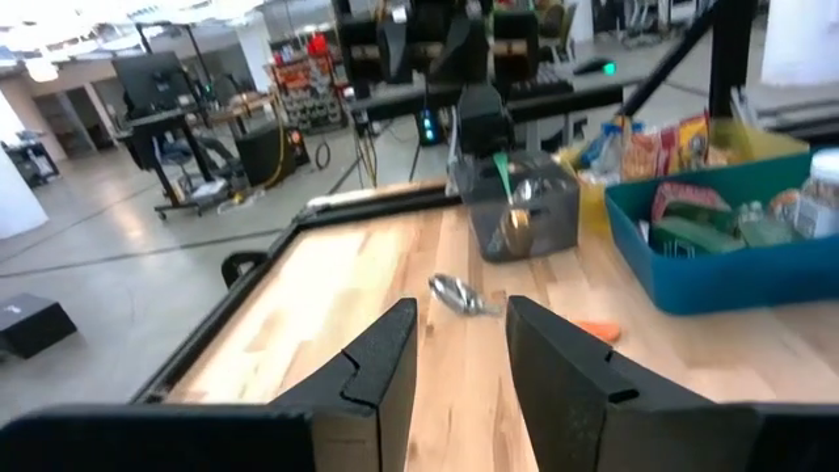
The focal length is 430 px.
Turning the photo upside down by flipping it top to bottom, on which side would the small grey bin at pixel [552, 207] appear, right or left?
right

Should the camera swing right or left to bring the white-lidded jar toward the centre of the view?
right

